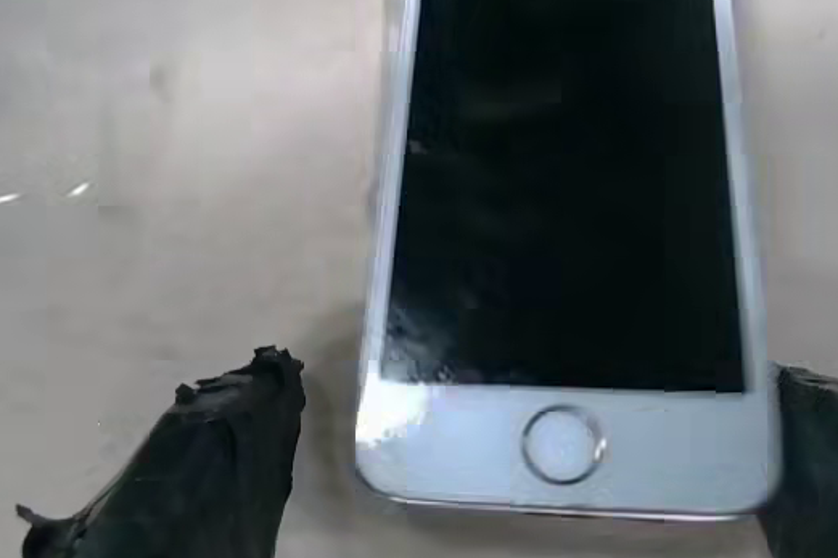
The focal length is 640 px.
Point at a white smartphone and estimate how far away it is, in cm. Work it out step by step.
Location: (563, 349)
Edge pixels: (377, 233), (755, 233)
Size in pixels = 755 - 377 = 378 px
Real size ~ 5.4 cm
Depth = focal length * real size / size in pixels = 640 * 5.4 / 378 = 9.1 cm
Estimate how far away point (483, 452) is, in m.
0.08
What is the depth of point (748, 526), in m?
0.09
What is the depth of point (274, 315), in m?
0.11
